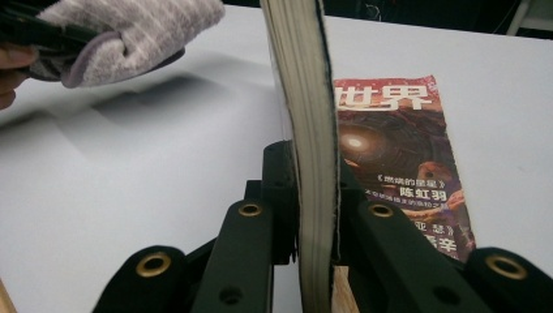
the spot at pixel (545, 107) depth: 0.24 metres.
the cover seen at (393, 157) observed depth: 0.19 metres.
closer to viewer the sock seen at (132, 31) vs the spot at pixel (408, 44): The sock seen at (132, 31).
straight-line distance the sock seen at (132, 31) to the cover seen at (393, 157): 0.24 metres.
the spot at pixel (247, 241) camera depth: 0.06 metres.
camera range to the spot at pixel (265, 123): 0.26 metres.
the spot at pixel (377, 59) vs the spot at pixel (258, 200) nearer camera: The spot at pixel (258, 200).
